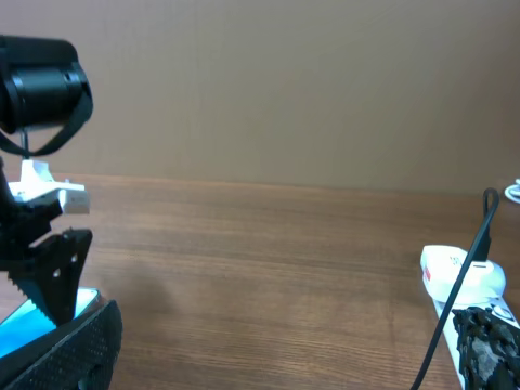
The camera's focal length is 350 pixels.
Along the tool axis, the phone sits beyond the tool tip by 0.172m.
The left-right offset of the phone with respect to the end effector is 0.249m to the left.
